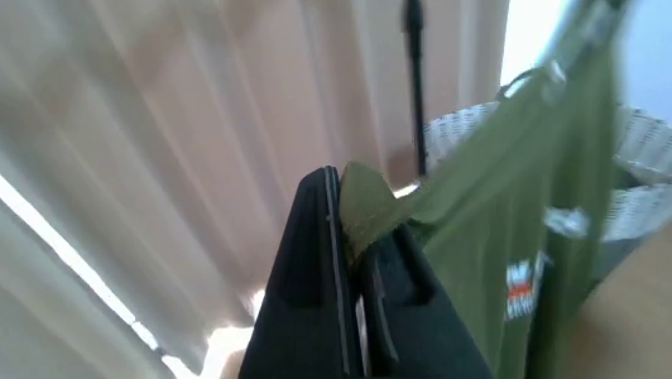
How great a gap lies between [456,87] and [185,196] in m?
0.895

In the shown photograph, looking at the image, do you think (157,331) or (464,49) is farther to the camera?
(464,49)

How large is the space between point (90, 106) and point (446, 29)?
3.019 ft

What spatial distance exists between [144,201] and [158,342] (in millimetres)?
389

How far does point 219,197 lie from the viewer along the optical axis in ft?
2.940

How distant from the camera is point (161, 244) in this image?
848 mm

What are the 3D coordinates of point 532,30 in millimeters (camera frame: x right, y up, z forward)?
(598, 486, 1306)

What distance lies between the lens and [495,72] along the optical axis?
141.5 centimetres

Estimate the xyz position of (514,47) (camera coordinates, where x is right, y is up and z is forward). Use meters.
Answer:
(0.574, 0.460, 1.374)

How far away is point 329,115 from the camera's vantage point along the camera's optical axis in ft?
3.288

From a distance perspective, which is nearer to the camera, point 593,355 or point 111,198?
point 111,198

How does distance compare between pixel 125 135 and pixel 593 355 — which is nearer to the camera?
pixel 125 135

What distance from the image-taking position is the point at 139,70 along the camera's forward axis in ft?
2.234

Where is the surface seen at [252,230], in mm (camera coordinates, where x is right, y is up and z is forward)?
(-208, -100, 996)

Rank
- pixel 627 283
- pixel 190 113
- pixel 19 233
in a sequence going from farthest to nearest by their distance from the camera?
pixel 627 283, pixel 190 113, pixel 19 233

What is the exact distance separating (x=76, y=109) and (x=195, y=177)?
10.45 inches

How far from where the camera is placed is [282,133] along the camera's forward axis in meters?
0.939

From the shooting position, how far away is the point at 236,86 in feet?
2.663

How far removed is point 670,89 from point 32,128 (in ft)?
4.854

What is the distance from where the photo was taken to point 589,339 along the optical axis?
100.0 centimetres

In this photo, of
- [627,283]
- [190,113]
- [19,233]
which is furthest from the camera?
[627,283]

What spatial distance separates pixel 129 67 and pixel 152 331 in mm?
595

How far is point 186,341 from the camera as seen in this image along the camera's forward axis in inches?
39.82
